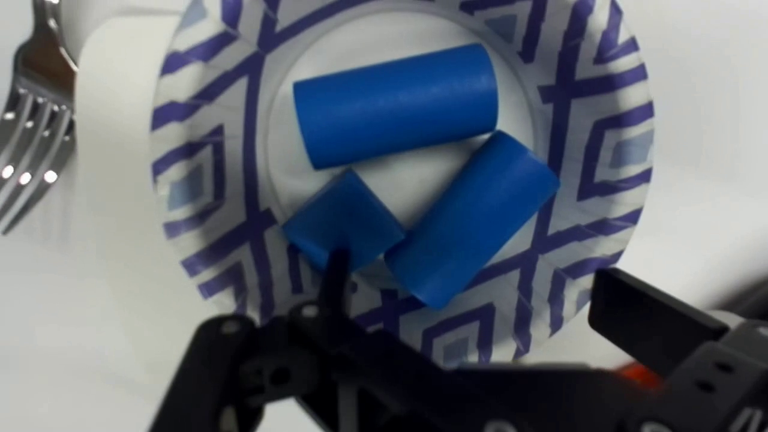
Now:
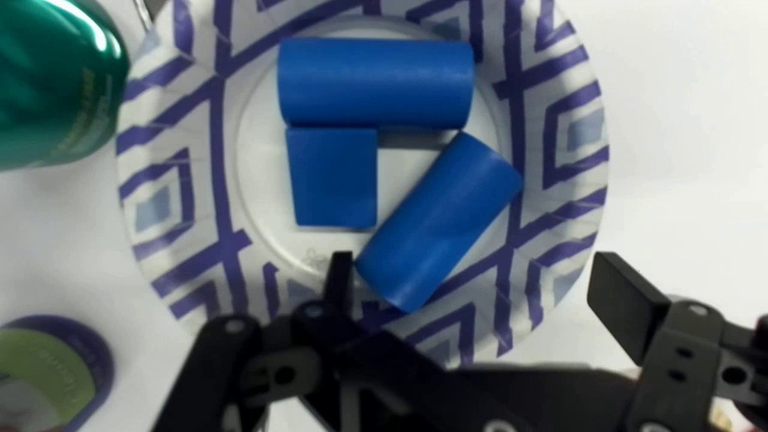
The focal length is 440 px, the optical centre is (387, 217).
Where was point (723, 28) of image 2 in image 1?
out of view
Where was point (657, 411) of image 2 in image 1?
on the gripper
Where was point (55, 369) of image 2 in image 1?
out of view
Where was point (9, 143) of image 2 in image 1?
out of view
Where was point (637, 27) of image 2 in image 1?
out of view
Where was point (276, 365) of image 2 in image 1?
on the gripper
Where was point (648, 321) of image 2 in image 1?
on the gripper
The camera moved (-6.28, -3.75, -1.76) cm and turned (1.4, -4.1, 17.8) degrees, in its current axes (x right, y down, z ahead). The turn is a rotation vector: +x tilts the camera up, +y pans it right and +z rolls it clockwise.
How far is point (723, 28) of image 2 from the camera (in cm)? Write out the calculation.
Same point in image 1: out of view, so can't triangulate
Depth ≈ 16.8 cm
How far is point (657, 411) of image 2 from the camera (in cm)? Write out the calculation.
Same point in image 1: it moves with the camera, so can't triangulate
Depth ≈ 7.3 cm
